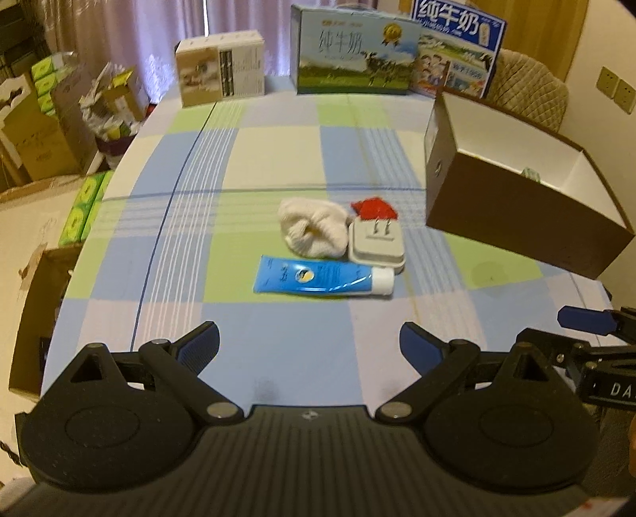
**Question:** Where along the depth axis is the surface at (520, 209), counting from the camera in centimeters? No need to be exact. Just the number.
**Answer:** 29

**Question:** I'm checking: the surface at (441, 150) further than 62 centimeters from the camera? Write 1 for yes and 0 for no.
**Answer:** 0

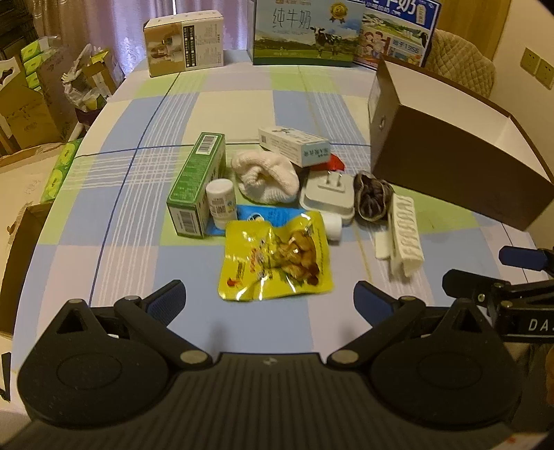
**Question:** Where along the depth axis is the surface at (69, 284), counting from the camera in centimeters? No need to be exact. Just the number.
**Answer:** 22

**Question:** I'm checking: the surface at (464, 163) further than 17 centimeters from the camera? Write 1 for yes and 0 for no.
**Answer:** 1

